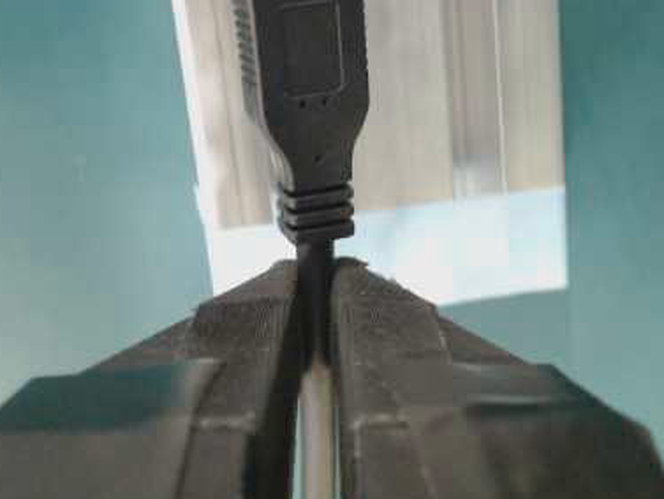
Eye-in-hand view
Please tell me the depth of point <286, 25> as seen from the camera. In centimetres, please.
14.8
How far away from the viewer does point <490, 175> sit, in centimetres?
18.9
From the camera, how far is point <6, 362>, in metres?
0.213
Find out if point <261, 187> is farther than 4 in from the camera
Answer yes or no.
yes
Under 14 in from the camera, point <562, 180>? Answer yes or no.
yes
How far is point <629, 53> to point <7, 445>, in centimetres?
16.2
